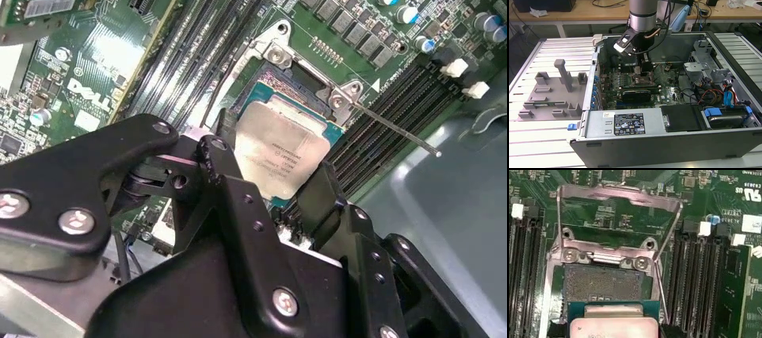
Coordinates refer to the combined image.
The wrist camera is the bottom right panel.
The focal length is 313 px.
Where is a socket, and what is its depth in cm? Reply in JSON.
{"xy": [605, 279], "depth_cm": 20.2}
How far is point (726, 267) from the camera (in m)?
0.198
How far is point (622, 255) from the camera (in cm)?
20.0
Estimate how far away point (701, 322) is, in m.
0.205
